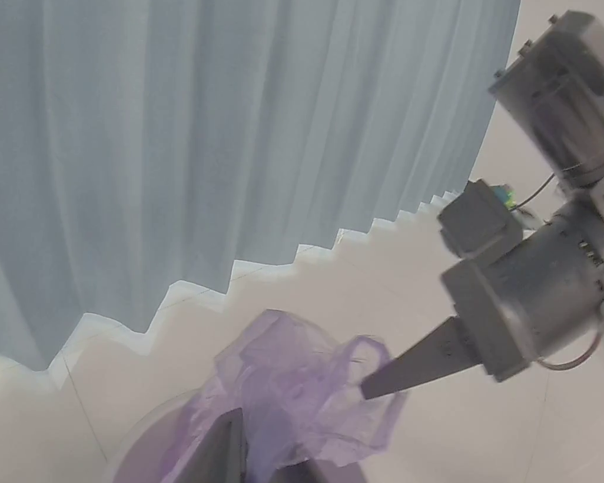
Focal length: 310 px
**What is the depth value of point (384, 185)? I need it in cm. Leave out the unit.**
101.8

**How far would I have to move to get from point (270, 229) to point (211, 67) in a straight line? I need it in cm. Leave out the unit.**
39.9

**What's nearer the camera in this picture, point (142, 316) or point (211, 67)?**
point (211, 67)

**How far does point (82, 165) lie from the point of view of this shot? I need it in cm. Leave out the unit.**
32.7

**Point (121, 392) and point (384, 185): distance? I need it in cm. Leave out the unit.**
94.2

